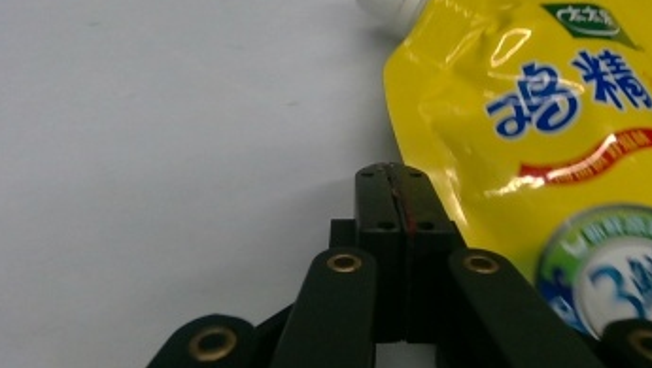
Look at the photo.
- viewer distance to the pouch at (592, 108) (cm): 9
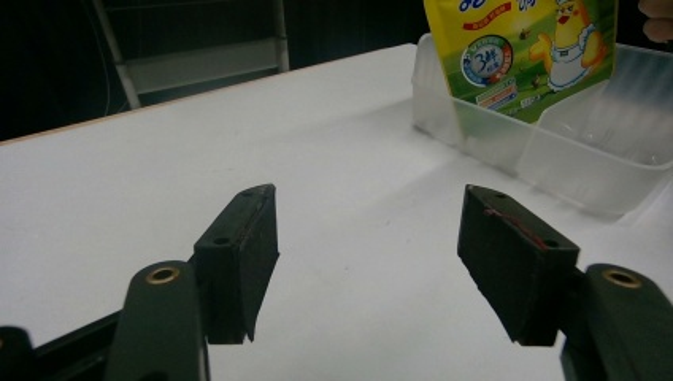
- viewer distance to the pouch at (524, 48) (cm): 30
